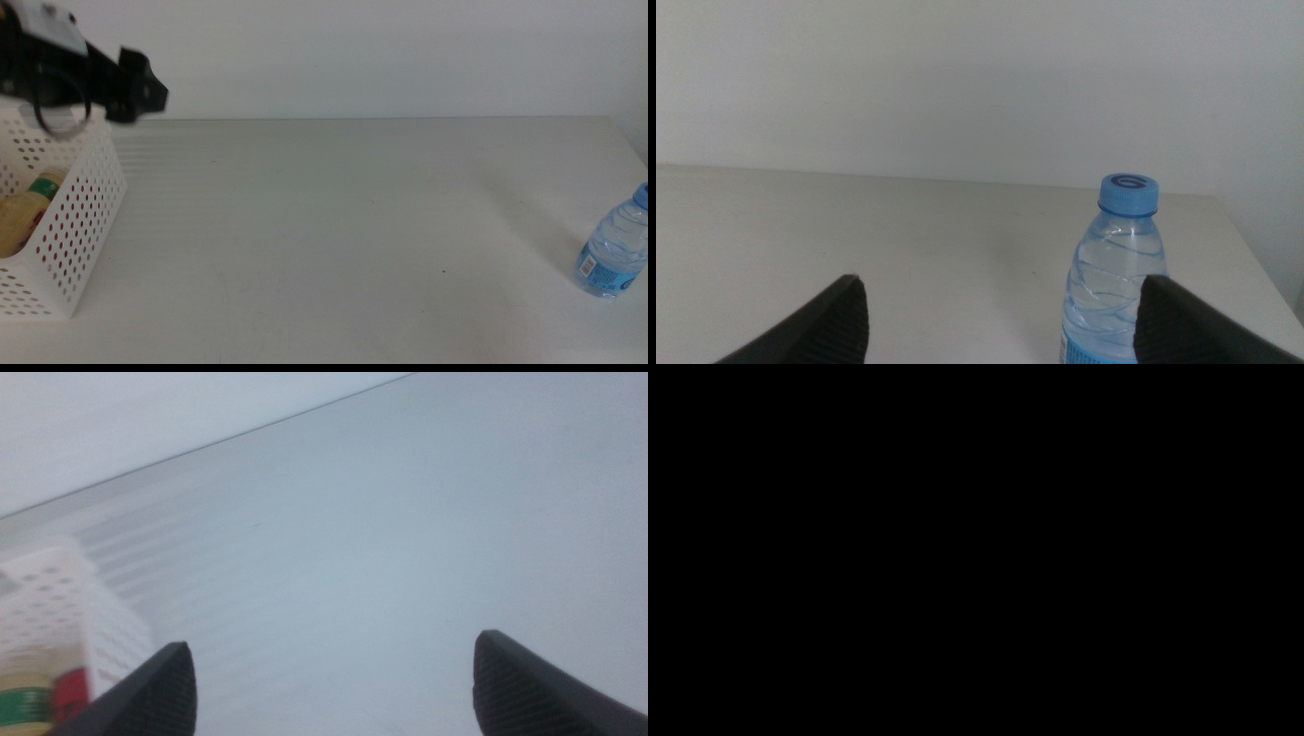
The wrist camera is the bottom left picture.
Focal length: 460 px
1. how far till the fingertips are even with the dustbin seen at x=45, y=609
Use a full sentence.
Along the gripper's pointing direction, the dustbin seen at x=45, y=609 lies ahead of the fingertips by 206 millimetres.
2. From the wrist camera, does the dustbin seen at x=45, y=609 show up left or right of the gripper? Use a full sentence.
Compared with the jaws, the dustbin seen at x=45, y=609 is off to the left.
